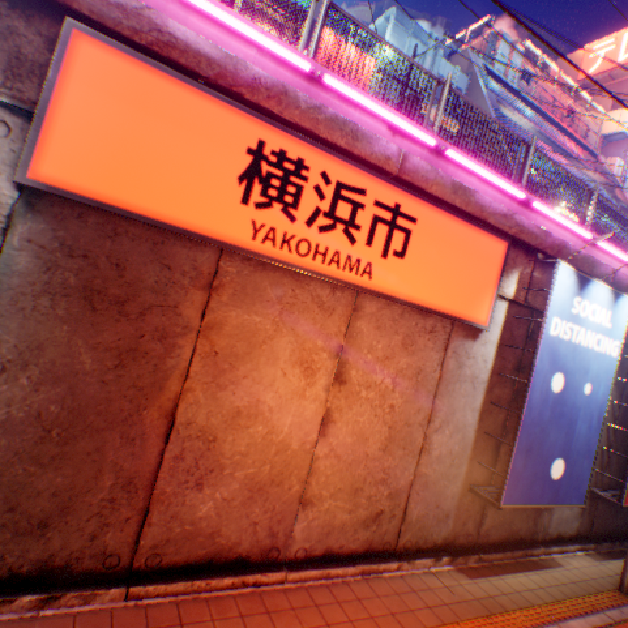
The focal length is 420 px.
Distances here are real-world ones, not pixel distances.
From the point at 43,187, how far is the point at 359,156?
11.8 ft

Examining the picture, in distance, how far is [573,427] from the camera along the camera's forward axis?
7714 millimetres

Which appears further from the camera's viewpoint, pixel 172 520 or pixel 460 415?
pixel 460 415

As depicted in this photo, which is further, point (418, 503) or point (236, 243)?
point (418, 503)

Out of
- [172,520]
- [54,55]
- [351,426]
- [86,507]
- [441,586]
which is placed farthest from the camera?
[441,586]

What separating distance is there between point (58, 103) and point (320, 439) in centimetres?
499

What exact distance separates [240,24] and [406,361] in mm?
5133

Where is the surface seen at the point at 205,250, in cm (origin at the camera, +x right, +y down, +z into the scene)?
(-127, -77, 508)

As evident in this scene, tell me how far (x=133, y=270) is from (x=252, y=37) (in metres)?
3.20

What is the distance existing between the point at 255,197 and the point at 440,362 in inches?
160

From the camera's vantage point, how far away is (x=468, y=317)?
687cm

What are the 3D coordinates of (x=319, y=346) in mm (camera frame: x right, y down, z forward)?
(98, 446, 5898)

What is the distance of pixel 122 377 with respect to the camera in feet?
16.1

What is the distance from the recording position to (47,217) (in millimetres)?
4390

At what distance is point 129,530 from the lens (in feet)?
16.9

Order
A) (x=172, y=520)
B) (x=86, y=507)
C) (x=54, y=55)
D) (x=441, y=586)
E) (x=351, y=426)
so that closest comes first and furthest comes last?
(x=54, y=55) → (x=86, y=507) → (x=172, y=520) → (x=351, y=426) → (x=441, y=586)

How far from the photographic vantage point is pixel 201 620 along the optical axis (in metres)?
5.03

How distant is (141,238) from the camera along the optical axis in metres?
4.78

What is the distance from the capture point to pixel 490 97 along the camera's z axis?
24.2 metres

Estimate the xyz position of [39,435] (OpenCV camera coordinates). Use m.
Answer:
(-2.80, 1.24, 4.63)

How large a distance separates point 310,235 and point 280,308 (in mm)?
1041

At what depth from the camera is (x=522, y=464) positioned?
715 centimetres

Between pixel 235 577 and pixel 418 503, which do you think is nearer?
pixel 235 577
